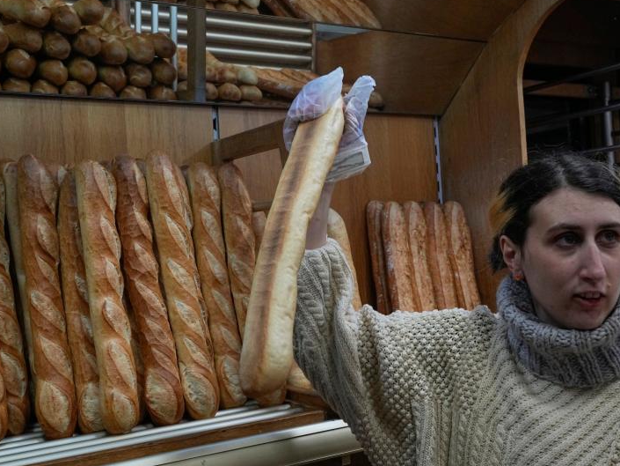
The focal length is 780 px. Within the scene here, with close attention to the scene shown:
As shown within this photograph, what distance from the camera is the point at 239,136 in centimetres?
212

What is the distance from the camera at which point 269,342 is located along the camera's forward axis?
1.29 metres

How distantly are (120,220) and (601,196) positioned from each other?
110 cm

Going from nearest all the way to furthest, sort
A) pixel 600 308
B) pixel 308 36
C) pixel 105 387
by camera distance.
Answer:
pixel 600 308 → pixel 105 387 → pixel 308 36

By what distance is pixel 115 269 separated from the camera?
1.78m

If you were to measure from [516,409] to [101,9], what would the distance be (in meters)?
1.36

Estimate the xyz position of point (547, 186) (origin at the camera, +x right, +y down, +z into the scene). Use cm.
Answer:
(42, -8, 137)

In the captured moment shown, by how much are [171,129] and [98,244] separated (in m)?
0.58

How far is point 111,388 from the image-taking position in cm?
166

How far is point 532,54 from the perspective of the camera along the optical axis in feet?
9.81

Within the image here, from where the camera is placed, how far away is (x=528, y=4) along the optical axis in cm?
245

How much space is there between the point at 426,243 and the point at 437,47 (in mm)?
643

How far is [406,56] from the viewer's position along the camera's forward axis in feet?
8.18

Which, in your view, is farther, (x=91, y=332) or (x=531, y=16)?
(x=531, y=16)

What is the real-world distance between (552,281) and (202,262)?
0.93m

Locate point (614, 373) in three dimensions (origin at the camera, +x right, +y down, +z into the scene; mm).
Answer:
(504, 233, 1305)

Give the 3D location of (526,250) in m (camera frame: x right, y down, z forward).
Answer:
(0.38, 0.03, 1.38)

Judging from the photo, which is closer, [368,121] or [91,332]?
[91,332]

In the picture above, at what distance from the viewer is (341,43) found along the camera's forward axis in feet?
7.60

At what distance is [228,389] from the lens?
1.85 metres

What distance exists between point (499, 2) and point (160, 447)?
1710 millimetres

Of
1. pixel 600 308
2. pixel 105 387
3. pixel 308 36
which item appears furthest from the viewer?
pixel 308 36
